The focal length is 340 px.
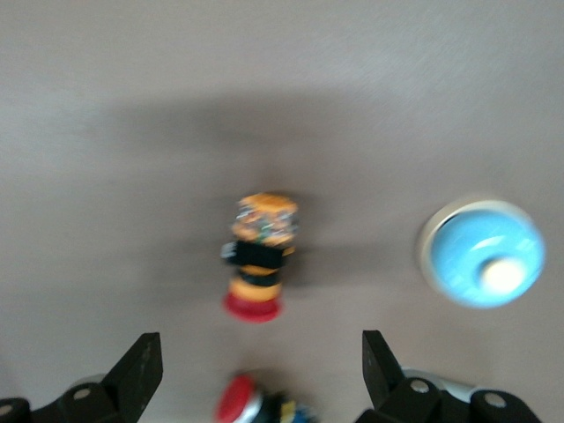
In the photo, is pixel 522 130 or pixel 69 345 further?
pixel 69 345

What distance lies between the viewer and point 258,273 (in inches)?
8.30

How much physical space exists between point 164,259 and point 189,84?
12.3cm

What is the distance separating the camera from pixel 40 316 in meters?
0.275

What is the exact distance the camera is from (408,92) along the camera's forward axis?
19.7 centimetres

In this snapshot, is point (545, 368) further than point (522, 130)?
Yes

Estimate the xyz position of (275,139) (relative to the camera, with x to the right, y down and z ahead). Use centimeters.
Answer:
(-0.5, -4.6, 21.3)

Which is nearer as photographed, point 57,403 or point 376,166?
point 57,403

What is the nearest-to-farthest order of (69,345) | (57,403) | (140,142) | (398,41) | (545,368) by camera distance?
(57,403)
(398,41)
(140,142)
(545,368)
(69,345)

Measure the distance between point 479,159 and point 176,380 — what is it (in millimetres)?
280

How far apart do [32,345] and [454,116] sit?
365 millimetres

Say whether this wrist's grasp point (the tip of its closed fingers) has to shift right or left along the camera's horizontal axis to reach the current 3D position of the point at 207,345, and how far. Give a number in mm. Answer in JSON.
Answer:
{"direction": "left", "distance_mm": 49}

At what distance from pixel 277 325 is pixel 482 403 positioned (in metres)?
0.175

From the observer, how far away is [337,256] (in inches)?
9.18

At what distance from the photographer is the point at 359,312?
0.244m

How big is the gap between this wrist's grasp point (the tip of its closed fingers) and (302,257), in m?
0.081

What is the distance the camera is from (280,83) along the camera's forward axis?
7.98 inches

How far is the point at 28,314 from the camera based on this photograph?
27.5 centimetres

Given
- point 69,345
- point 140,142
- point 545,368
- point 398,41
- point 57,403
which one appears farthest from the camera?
point 69,345

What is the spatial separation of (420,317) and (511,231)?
0.091m

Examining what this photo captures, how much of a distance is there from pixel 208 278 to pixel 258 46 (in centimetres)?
15.9

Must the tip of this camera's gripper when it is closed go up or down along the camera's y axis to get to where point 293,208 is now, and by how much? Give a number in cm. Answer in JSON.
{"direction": "up", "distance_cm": 6.2}

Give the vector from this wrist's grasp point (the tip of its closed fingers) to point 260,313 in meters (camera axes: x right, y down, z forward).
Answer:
(-0.004, 0.004, 0.052)

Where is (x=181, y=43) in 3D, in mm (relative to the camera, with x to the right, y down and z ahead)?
(-60, -100, 201)

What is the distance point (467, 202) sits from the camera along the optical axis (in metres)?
0.212

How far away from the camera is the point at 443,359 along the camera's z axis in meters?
0.249

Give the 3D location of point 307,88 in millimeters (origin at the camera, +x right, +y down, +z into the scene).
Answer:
(14, -74, 202)
